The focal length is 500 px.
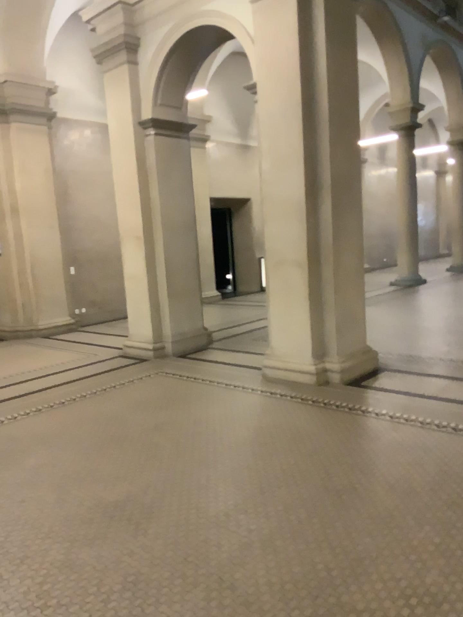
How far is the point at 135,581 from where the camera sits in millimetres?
2330

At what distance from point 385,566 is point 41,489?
86.1 inches

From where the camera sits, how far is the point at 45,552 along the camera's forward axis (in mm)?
2605

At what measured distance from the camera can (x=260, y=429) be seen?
4.08 m

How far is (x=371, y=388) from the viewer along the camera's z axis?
4.88m

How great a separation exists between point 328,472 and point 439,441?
956mm

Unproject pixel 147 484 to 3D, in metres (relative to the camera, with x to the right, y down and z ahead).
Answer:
(-0.54, 1.18, 3.25)

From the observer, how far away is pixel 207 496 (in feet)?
10.0

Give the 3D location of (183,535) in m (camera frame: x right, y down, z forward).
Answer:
(-0.25, 1.24, 2.67)

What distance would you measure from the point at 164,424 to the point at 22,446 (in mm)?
1140

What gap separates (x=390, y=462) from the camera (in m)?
3.32

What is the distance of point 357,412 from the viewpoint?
4.36 metres

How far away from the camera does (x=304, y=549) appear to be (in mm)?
2479

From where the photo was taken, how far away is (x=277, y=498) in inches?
117

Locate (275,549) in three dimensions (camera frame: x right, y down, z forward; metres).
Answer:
(0.22, 1.23, 2.49)
